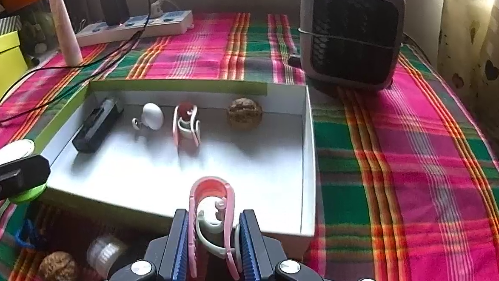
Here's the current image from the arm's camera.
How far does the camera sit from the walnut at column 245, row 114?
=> 22.2 centimetres.
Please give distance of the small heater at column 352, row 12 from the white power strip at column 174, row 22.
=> 30.9 centimetres.
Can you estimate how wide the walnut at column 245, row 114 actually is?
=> 3.1 centimetres.
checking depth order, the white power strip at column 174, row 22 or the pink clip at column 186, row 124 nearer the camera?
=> The pink clip.
